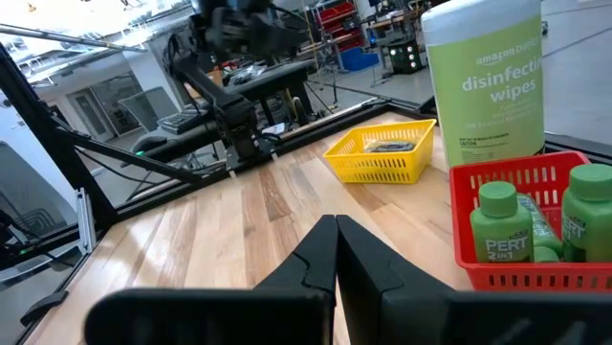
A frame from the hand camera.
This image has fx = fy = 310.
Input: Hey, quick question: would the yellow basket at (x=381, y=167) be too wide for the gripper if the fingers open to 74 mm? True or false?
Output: true
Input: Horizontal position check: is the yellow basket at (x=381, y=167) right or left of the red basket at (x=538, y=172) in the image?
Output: left
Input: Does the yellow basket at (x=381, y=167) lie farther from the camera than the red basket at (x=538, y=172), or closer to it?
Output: farther
